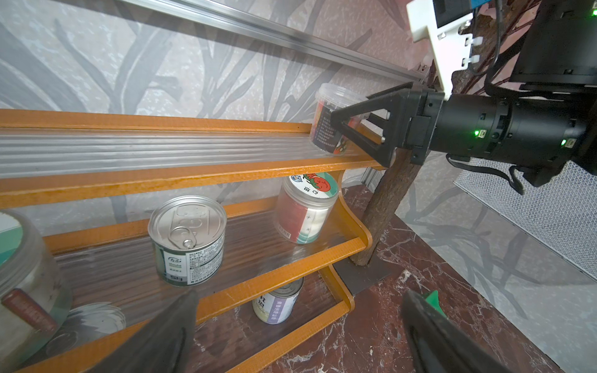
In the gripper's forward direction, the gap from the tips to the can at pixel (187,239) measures 10.3 cm.
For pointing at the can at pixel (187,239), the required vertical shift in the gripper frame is down.
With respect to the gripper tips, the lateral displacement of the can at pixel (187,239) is 11.0 cm to the left.
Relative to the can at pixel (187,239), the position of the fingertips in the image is lower.
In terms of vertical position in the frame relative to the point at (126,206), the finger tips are further down.
